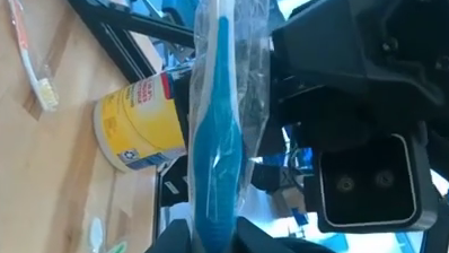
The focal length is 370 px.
Figure out if the end effector must move up or down in its own image frame to point at the toothbrush @ x=216, y=159.
Up
From where this photo was taken, how far away is the toothbrush @ x=216, y=159? (Unit: cm)
8.9 cm
